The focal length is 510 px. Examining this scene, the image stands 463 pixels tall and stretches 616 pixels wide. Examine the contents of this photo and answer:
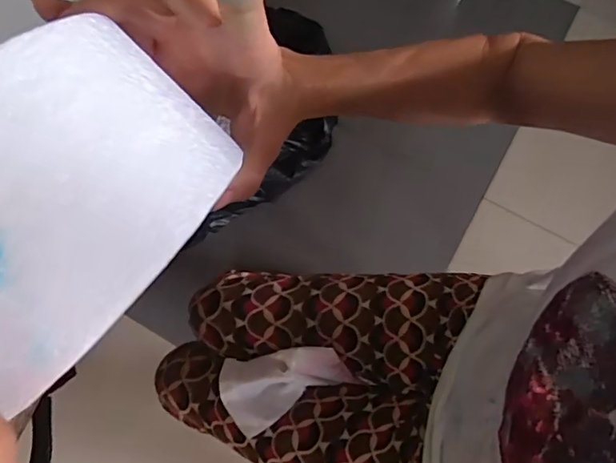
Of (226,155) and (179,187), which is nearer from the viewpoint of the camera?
(179,187)

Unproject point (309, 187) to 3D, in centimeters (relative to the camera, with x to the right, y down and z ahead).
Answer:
(0.2, -8.9, 104.3)

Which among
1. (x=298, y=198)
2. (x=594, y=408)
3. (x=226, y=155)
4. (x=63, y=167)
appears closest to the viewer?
(x=63, y=167)

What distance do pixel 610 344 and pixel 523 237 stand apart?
0.883 m

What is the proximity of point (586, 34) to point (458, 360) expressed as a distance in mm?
1152

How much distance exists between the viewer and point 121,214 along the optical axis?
15.1 centimetres

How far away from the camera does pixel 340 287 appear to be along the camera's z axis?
0.557 meters

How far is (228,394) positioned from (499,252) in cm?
78.7

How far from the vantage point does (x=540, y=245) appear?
3.567 feet

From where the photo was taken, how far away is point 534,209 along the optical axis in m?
1.064

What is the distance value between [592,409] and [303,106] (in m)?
0.226

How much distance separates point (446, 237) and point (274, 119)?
94.7 cm

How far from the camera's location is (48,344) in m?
0.147

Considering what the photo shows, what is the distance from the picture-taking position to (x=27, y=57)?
0.147 metres

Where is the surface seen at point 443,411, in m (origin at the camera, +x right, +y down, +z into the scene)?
(0.130, 0.172, 0.489)

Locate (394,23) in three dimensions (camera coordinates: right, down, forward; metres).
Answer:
(0.235, -0.562, 1.383)

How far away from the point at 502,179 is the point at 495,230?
11.6cm

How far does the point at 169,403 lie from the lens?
1.921 ft

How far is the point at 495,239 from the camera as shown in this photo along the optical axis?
3.656 feet

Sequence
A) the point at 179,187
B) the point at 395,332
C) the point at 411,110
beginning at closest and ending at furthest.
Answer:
the point at 179,187 < the point at 411,110 < the point at 395,332

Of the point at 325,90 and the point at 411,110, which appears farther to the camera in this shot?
the point at 411,110

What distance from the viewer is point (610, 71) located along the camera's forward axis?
0.971 feet

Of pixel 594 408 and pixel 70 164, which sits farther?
pixel 594 408
